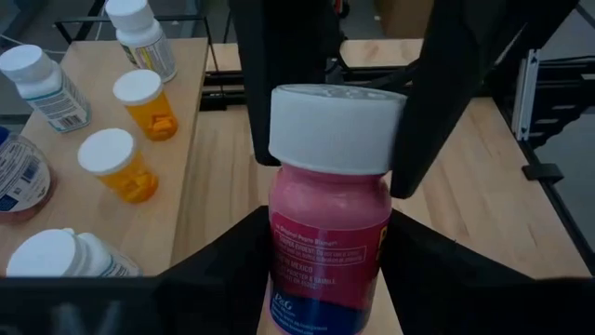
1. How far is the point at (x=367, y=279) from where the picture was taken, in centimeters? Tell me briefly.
Depth: 8.9 centimeters.
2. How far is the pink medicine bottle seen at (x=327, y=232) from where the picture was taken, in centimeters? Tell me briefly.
Depth: 8.0 centimeters.
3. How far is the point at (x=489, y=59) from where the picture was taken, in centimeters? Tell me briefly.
Depth: 6.3 centimeters.
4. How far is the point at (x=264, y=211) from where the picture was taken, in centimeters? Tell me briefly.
Depth: 9.8 centimeters.
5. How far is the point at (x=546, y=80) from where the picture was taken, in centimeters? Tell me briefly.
Depth: 60.2 centimeters.
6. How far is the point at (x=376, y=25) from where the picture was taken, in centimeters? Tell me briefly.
Depth: 214.5 centimeters.
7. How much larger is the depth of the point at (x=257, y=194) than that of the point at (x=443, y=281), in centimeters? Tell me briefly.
Close to 40.5 centimeters.
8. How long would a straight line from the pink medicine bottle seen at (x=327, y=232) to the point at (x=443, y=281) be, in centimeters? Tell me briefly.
Somewhere around 2.9 centimeters.
